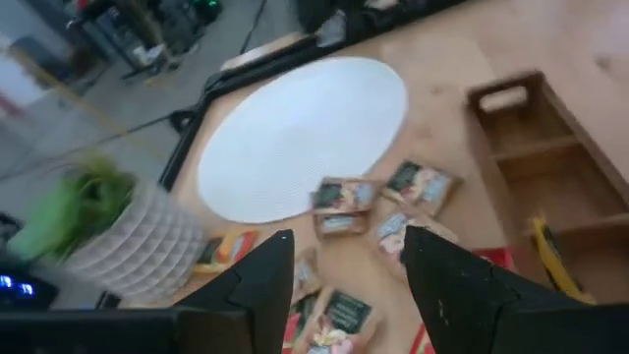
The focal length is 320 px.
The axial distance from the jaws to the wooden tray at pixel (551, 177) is 7 inches.
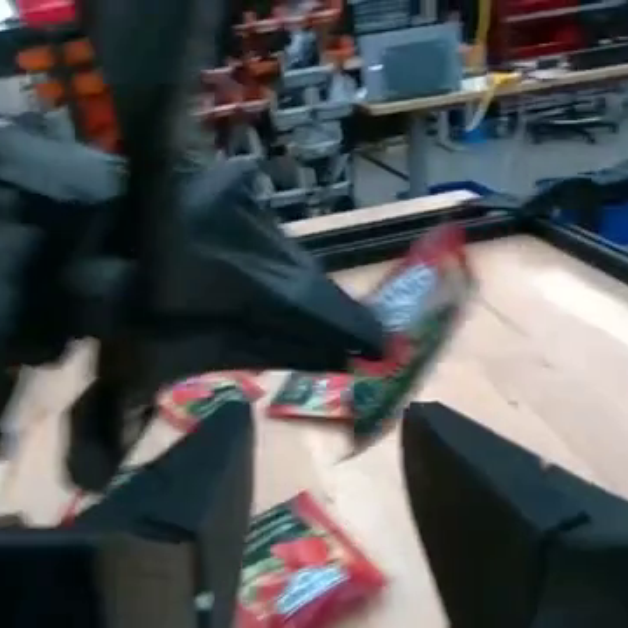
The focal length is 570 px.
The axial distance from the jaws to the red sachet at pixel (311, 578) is 4 inches.
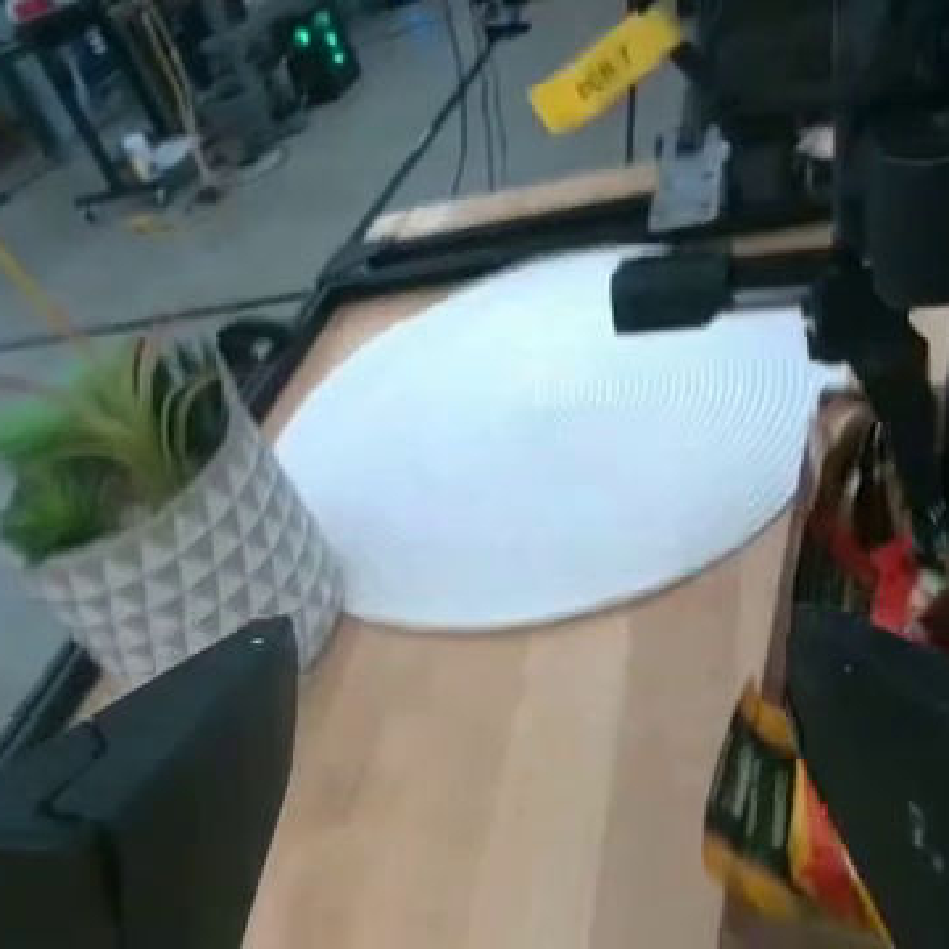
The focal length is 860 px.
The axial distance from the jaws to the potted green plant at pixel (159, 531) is 9 inches.
